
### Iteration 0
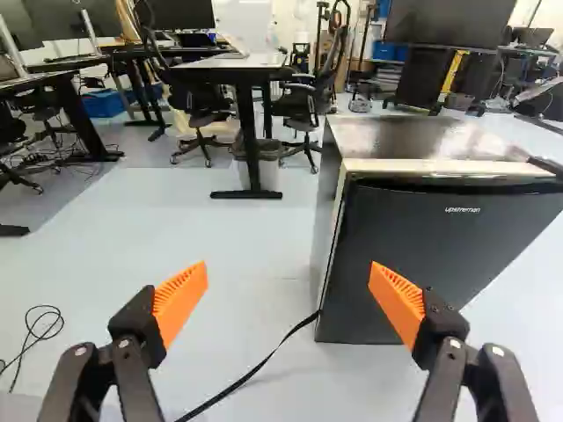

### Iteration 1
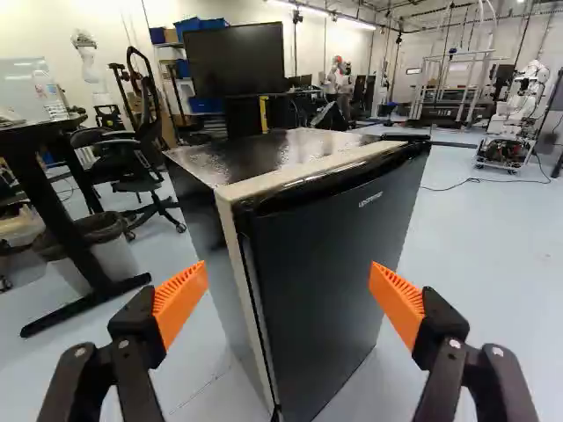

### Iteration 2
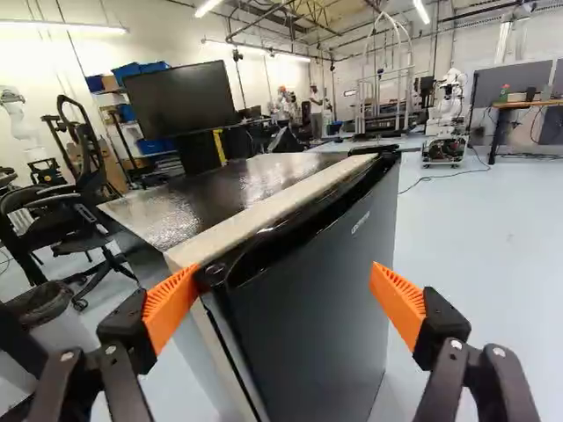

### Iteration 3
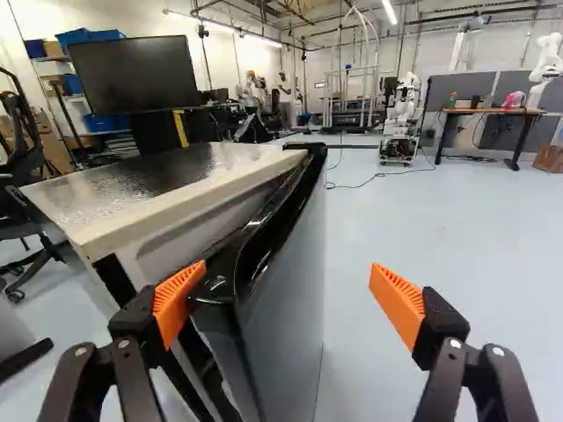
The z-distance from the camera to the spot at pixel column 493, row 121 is 2888mm.
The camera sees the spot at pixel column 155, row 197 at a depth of 269mm.
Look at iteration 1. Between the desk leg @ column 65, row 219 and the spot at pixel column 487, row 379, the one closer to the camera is the spot at pixel column 487, row 379.
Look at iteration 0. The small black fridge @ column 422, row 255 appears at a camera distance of 508mm.
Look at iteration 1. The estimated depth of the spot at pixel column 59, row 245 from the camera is 918mm.
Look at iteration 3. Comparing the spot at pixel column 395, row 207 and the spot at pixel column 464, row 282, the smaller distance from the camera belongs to the spot at pixel column 464, row 282.
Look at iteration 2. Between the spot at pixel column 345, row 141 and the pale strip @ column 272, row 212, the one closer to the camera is the pale strip @ column 272, row 212.
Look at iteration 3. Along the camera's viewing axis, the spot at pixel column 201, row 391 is 300mm out.
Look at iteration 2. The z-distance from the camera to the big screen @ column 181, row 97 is 3198mm.
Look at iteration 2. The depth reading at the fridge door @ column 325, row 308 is 271mm.
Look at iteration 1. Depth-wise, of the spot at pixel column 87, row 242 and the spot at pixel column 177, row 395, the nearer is the spot at pixel column 177, row 395.
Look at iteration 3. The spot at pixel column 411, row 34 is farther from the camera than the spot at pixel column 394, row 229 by 4561mm.
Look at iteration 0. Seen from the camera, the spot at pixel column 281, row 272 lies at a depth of 1155mm.
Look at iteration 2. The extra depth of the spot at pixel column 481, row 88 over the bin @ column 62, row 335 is 1848mm.
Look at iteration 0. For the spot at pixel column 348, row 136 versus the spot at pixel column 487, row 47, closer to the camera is the spot at pixel column 348, row 136.
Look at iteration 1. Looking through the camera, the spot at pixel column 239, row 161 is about 383mm away.
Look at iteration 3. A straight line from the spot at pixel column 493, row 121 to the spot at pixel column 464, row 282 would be 3117mm long.
